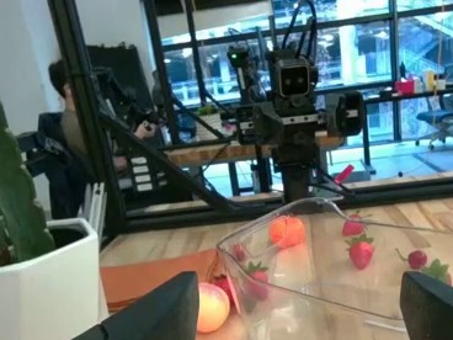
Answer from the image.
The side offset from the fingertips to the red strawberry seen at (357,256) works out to nine centimetres right.
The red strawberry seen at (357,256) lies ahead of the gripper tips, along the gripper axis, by thirty-four centimetres.
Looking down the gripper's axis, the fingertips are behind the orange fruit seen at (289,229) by thirty-seven centimetres.
